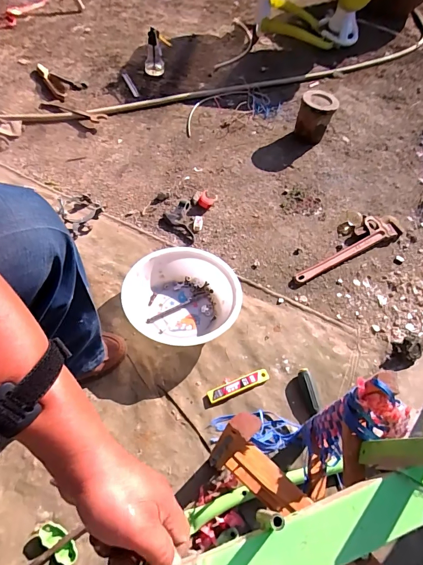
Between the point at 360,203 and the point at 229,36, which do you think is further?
the point at 229,36

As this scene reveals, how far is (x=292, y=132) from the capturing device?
4.016 feet

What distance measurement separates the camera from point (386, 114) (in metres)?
1.289

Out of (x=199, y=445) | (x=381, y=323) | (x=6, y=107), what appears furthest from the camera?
(x=6, y=107)

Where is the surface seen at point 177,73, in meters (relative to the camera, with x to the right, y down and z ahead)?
(-0.138, -0.855, 1.411)

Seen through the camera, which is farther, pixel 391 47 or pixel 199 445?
pixel 391 47

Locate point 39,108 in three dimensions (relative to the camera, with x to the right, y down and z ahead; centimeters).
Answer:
(-63.6, -64.3, 128.0)

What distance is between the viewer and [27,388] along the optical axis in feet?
0.844

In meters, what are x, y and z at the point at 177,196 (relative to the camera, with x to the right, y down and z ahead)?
(-0.103, -0.262, 1.049)

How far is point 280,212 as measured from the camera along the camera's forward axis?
3.359ft

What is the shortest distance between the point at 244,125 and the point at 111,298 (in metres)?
0.813

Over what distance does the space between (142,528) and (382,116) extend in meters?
1.463

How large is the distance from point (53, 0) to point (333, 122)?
1787 mm

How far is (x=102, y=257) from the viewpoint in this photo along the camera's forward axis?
886mm

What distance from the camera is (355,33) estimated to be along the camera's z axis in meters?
1.464

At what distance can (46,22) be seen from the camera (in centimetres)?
168.7

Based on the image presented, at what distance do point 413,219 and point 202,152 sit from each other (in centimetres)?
69.3

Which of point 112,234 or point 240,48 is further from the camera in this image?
point 240,48

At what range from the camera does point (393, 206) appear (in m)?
1.058

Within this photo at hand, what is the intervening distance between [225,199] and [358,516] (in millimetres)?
869

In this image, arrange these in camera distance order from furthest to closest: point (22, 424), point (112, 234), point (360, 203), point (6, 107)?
point (6, 107)
point (360, 203)
point (112, 234)
point (22, 424)

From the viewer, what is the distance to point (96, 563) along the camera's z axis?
1.786 feet

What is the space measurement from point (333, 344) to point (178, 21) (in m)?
1.665
